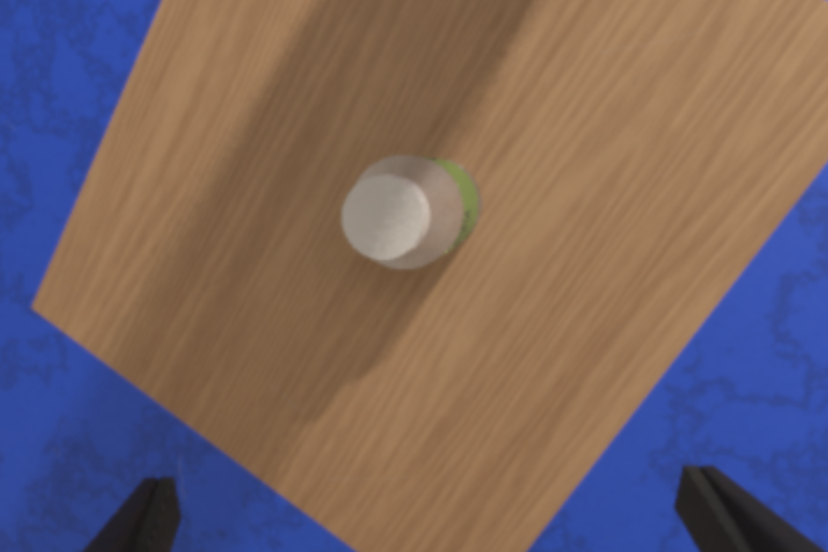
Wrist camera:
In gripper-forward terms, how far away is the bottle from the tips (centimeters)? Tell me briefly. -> 12.9 centimeters ahead.
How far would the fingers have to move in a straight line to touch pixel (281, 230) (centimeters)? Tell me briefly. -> That's about 25.8 centimeters.
